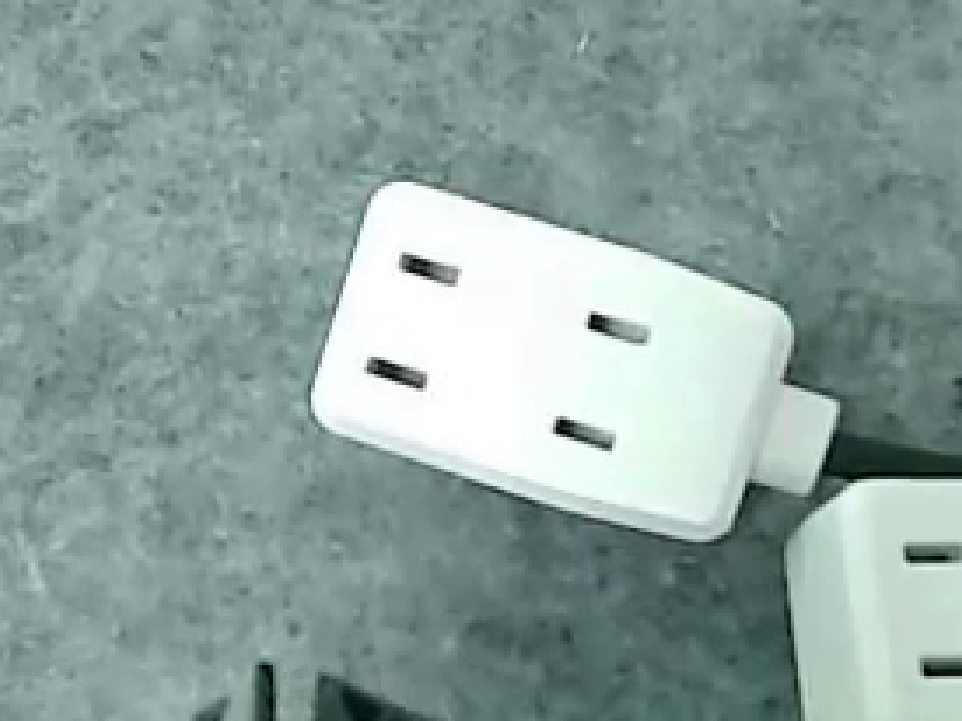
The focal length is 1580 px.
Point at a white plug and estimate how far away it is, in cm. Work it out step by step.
Pixel: (543, 362)
Edge pixels: (342, 299), (823, 450)
Apparent size = sqrt((823 - 342)**2 + (450 - 299)**2) = 504 px
Physical size ~ 5.6 cm
Depth = focal length * physical size / apparent size = 1580 * 5.6 / 504 = 17.6 cm
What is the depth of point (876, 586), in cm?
16.2
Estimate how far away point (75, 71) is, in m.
0.22
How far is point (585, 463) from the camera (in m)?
0.17
